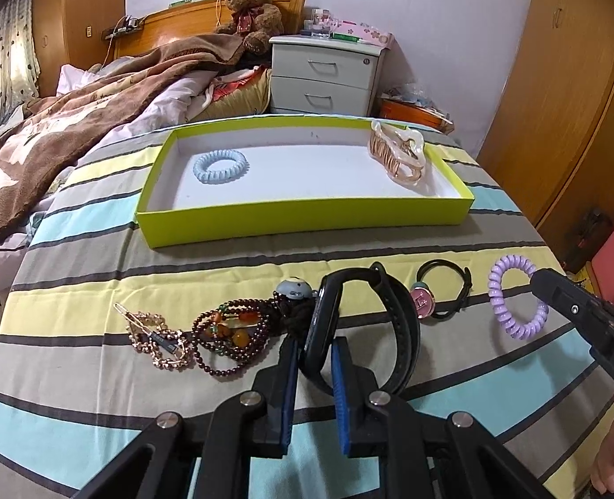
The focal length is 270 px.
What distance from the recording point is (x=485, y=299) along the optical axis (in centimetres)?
17.8

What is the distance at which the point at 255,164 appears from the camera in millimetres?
260

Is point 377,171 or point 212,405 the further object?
point 377,171

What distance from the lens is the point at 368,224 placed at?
21.0 cm

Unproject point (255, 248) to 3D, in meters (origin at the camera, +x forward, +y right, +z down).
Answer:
(0.191, -0.036, -0.001)

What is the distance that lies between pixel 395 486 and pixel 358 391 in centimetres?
3.8

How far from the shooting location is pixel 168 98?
0.555m

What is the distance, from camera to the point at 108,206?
214 millimetres

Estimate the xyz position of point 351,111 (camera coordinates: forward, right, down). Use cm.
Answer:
(92.7, 16.5, -52.6)

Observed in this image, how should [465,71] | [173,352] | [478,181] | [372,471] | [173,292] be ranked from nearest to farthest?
[372,471] → [173,352] → [173,292] → [478,181] → [465,71]

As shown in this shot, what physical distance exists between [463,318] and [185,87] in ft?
2.737

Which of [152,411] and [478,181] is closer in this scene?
[152,411]

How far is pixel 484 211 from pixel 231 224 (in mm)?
263

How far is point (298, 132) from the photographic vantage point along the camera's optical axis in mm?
290

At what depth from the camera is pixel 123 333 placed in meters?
0.137

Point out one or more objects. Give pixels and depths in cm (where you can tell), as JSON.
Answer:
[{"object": "dark bead bracelet", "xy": [233, 334]}, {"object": "grey-charm hair tie", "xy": [295, 294]}, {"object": "blue spiral hair tie", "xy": [220, 165]}, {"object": "nightstand", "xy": [326, 77], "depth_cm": 85.3}, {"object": "clip", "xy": [153, 338], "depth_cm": 13.8}, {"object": "lime-green tray", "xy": [304, 223], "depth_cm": 19.6}]

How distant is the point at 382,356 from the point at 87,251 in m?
0.242

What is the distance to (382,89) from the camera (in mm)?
1174
